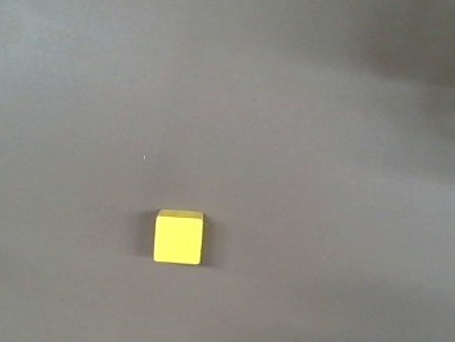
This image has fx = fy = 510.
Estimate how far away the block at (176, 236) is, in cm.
54.1
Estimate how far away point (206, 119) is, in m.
0.574
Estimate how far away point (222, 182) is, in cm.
58.3
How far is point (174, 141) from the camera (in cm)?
57.8
